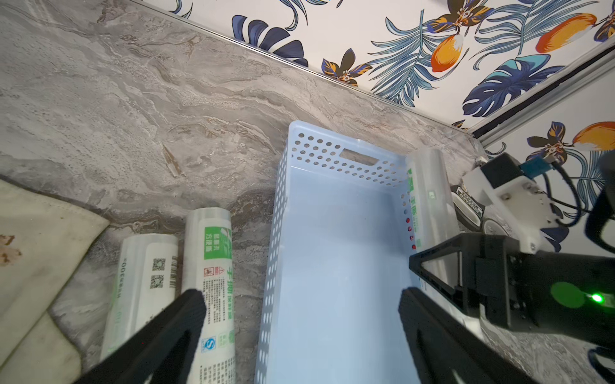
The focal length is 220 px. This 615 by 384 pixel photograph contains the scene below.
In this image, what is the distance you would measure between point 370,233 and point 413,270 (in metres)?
0.10

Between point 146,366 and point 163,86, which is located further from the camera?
point 163,86

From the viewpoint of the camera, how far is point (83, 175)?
0.24 m

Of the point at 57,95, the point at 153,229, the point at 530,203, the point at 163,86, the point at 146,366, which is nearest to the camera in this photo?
the point at 146,366

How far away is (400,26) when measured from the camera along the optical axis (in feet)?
1.58

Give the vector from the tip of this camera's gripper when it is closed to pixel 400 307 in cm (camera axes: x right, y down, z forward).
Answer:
(4.6, 0.5, 0.6)

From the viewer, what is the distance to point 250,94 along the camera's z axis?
40.1 centimetres

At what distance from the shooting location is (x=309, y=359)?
9.55 inches

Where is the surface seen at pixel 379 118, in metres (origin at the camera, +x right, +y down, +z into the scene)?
(0.189, -0.145, 0.533)

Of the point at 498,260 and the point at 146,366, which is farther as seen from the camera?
the point at 498,260

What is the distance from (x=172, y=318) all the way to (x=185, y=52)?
1.454 feet

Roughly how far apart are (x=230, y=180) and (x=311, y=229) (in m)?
0.14

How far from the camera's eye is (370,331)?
28.3 cm

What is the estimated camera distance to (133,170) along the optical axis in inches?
10.42

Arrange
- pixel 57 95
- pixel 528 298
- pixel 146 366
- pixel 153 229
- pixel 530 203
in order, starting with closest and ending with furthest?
pixel 146 366
pixel 528 298
pixel 530 203
pixel 153 229
pixel 57 95

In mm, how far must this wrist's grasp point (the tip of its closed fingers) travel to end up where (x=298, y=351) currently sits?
195

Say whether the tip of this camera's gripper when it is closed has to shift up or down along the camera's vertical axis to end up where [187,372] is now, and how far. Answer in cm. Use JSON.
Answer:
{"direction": "down", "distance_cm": 1.8}

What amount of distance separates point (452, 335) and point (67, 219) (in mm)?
313

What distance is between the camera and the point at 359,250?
333 millimetres

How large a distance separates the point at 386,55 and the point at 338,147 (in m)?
0.36

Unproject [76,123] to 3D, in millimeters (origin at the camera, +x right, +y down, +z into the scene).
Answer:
(-280, -66, 265)

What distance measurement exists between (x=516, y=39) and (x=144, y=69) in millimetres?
784

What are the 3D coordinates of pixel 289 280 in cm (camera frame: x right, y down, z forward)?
(-1.7, 11.9, 27.4)

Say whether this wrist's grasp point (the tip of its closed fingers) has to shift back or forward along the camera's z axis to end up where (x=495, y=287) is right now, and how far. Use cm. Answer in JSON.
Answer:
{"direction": "forward", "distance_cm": 8.5}

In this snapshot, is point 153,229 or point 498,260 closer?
point 498,260

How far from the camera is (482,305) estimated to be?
211 millimetres

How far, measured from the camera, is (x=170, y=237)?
0.21 meters
